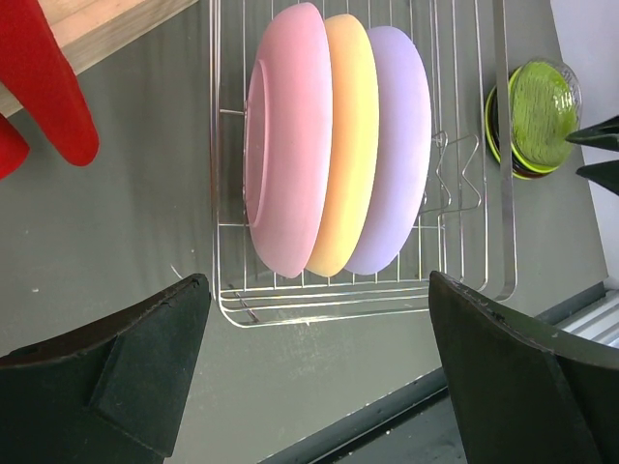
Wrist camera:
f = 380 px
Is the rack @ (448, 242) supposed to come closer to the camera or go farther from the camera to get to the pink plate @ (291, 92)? closer
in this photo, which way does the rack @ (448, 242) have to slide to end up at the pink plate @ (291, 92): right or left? left
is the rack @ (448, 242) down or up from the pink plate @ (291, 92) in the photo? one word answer down
